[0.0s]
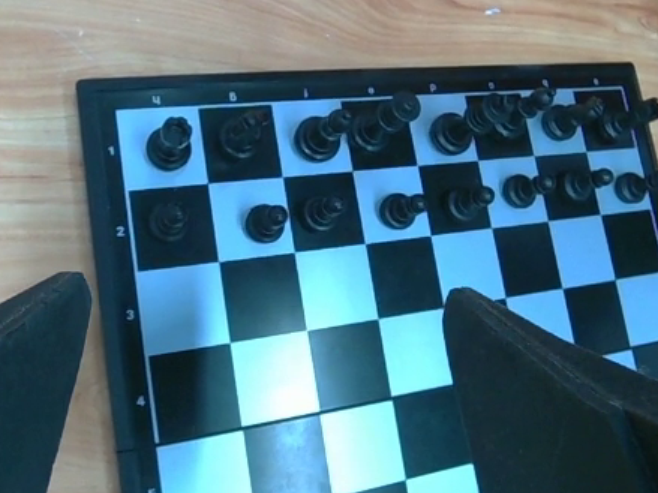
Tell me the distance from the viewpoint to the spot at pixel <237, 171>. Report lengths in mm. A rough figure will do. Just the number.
258

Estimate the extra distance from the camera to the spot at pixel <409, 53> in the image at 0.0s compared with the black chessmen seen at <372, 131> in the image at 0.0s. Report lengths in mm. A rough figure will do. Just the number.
46

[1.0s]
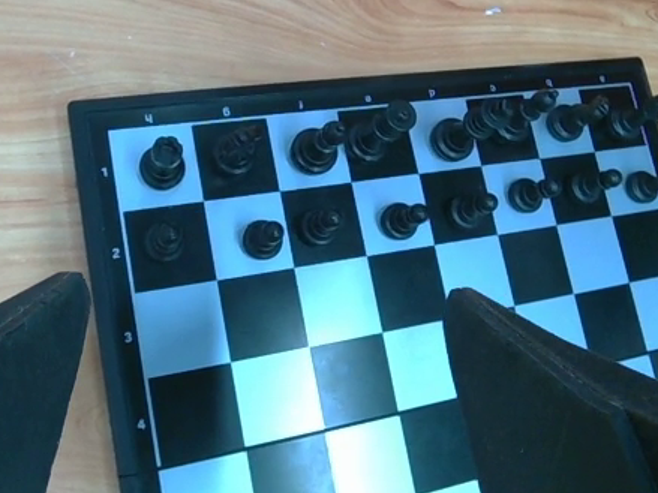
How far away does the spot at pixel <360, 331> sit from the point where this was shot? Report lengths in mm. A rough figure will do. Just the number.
263

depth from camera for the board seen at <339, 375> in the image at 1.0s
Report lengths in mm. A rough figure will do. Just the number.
258

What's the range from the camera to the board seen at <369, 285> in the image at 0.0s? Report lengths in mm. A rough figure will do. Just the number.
272

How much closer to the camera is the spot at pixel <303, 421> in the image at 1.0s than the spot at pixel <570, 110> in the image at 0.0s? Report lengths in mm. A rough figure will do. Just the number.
63

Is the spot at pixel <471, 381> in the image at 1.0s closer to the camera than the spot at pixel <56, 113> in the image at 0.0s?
yes

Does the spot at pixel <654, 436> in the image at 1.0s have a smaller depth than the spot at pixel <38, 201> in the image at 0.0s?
yes

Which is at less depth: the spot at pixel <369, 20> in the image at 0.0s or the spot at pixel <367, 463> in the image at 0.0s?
spot at pixel <367, 463> in the image at 0.0s

